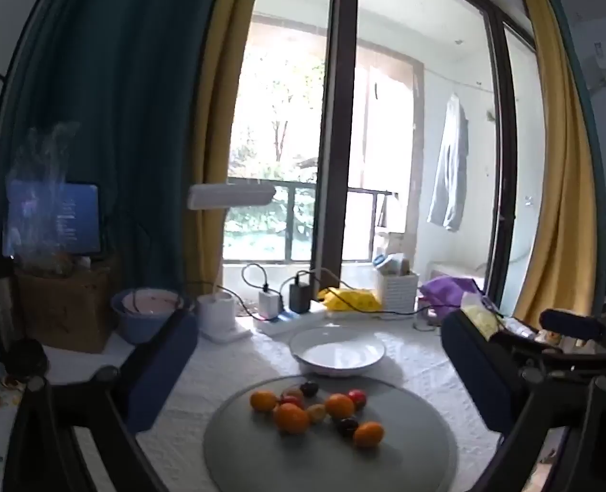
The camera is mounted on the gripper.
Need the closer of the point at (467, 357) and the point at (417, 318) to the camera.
point at (467, 357)
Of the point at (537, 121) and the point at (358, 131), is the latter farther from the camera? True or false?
False.
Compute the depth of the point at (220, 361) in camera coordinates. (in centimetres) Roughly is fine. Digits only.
48
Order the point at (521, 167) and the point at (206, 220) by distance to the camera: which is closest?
point at (206, 220)
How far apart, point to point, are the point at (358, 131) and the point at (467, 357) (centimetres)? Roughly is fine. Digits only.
92
